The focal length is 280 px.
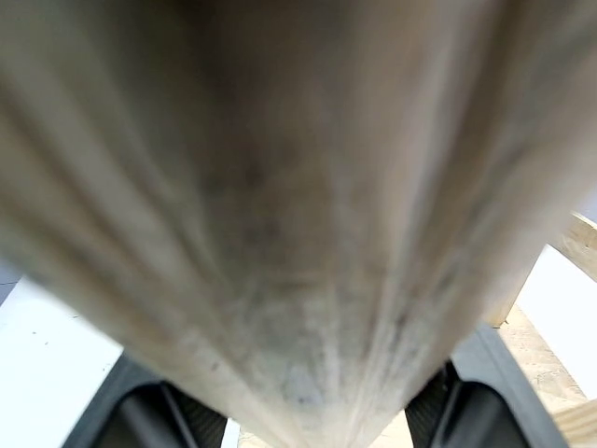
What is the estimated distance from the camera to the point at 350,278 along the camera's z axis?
0.063 meters

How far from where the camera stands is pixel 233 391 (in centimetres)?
7.5

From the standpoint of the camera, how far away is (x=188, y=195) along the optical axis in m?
0.060

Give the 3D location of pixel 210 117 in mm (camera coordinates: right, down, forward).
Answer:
(-20, -25, 58)

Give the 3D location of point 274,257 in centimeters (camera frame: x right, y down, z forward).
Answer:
(-0.7, 0.4, 6.2)

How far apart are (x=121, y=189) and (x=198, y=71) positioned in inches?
1.14

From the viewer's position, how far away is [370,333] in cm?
6.7

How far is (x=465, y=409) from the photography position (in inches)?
2.59

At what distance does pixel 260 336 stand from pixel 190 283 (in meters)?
0.020

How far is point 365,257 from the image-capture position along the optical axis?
6.3 cm

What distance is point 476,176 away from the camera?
0.061 meters

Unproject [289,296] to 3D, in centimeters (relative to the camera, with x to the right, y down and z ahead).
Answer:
(-0.4, 1.3, 6.3)

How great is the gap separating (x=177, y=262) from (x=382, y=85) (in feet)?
0.186

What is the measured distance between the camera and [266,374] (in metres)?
0.071

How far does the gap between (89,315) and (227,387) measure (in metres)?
0.037

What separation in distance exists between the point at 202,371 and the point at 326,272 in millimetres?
40

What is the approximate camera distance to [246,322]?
0.212 feet

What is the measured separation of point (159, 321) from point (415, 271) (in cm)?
5.9
